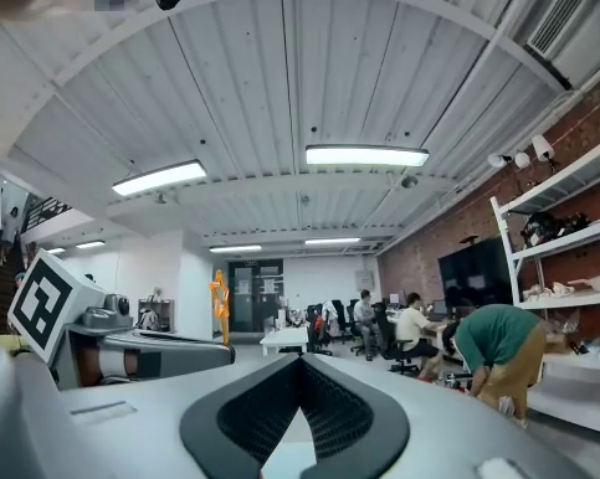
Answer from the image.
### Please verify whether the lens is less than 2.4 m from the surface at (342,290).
No.

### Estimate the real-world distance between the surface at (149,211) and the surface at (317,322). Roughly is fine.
3.7 m.

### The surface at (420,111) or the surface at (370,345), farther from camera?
The surface at (370,345).

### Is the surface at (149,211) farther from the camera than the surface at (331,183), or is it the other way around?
The surface at (149,211).

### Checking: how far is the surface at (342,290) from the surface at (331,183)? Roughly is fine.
3.0 m.

